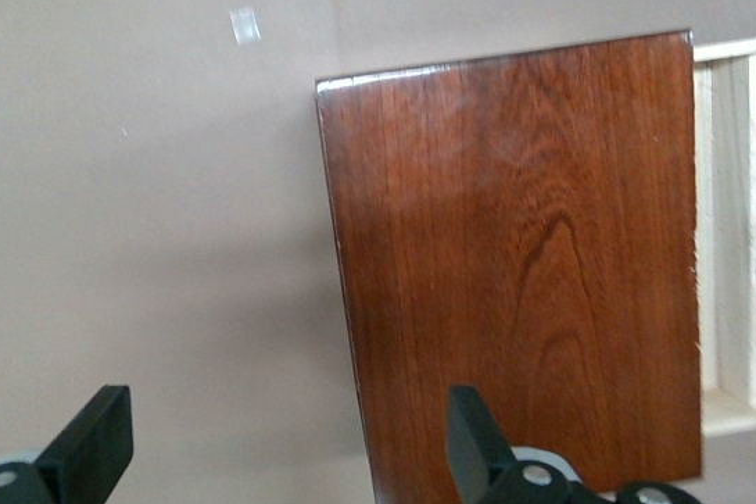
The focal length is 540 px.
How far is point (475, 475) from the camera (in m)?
0.121
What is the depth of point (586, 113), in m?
0.365
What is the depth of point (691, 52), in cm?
36.1
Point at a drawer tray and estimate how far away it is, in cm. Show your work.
Pixel: (734, 224)
Opposite edges: (727, 42), (727, 431)
Span in pixels = 431 - 42 = 389 px
True span ≈ 32.2 cm
Distance from the camera = focal length × true span / span in pixels = 540 × 32.2 / 389 = 44.7 cm
